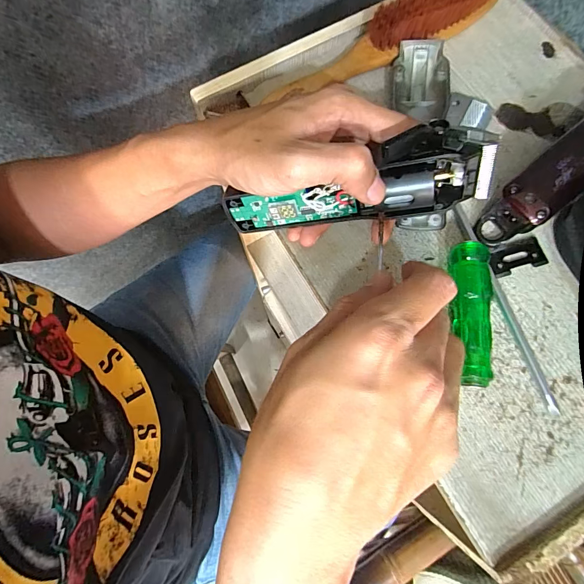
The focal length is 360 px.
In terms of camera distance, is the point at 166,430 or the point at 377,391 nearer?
the point at 377,391

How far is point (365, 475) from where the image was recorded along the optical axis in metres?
0.142

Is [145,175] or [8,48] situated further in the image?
[8,48]

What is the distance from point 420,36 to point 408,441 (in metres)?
0.308

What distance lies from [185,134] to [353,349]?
17.8cm

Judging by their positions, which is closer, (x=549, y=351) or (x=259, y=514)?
(x=259, y=514)

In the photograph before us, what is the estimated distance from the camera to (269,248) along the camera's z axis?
0.555 m

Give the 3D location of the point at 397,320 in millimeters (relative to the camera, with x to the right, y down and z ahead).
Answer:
(45, 12, 151)

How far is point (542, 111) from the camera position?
291mm

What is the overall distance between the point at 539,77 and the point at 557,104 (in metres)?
0.029

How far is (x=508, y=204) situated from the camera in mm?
243

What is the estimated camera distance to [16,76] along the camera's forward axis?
414 mm

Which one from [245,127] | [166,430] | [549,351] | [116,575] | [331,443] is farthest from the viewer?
[166,430]

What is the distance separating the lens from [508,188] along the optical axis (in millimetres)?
240

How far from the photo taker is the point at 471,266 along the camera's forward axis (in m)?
0.233

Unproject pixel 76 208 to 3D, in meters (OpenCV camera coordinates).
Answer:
(-0.176, -0.068, 0.295)

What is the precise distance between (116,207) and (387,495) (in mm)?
275

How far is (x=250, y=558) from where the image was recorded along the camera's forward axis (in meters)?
0.138

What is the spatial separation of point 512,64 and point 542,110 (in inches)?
1.94

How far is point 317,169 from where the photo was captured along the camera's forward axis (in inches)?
7.62

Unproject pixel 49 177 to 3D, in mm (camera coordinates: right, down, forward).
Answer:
(-198, -94, 295)

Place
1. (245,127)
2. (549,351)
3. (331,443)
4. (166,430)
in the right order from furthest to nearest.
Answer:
(166,430) → (549,351) → (245,127) → (331,443)

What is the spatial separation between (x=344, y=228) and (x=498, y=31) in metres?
0.235
